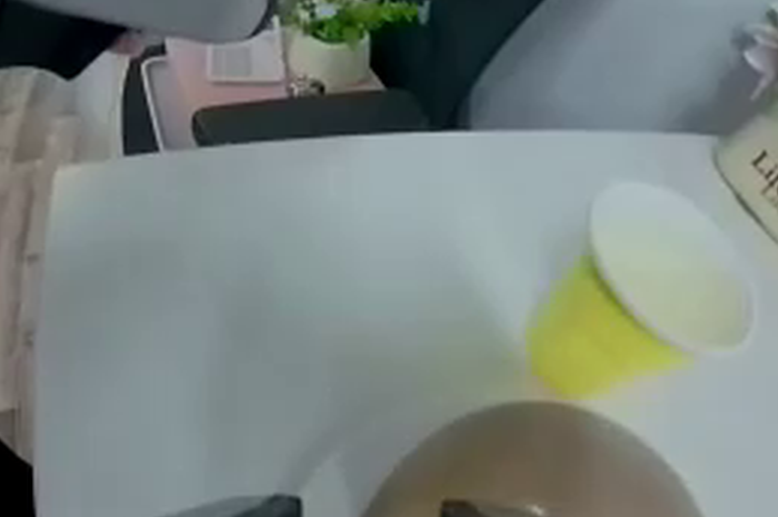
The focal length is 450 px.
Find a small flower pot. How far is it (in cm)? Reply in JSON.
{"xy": [340, 67], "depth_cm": 65.4}
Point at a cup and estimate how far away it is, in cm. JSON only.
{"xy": [659, 293], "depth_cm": 14.3}
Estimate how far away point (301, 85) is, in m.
0.581
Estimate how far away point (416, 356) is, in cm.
18.6
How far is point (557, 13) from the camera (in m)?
0.597
